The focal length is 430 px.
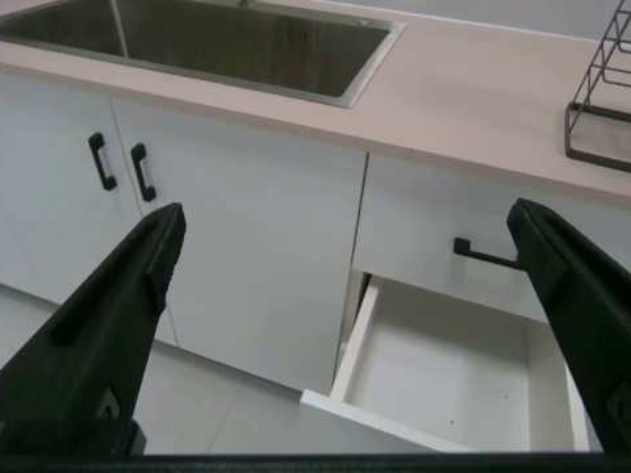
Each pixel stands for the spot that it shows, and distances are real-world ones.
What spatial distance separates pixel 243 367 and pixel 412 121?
0.661 m

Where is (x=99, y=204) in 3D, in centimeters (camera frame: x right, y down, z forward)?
(-38.8, -5.7, 77.7)

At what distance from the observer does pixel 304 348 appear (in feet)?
2.780

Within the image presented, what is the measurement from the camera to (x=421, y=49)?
0.799 m

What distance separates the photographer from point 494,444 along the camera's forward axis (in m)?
0.663

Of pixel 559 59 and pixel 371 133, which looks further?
pixel 559 59

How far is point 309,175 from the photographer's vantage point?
23.38 inches

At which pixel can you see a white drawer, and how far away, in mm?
[452,368], 756 mm

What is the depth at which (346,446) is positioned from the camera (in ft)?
1.735

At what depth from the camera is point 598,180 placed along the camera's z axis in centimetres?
48.1

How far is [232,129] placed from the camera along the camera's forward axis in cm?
58.6

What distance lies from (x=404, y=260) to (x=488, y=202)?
15.2cm

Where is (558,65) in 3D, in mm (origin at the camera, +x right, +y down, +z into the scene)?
(434, -307, 768)

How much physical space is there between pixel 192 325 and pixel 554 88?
0.807 m

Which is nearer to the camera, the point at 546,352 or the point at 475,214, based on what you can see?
the point at 475,214

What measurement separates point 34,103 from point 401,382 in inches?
29.36

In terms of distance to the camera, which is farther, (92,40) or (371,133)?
(92,40)

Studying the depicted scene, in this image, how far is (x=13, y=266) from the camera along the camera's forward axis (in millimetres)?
1018
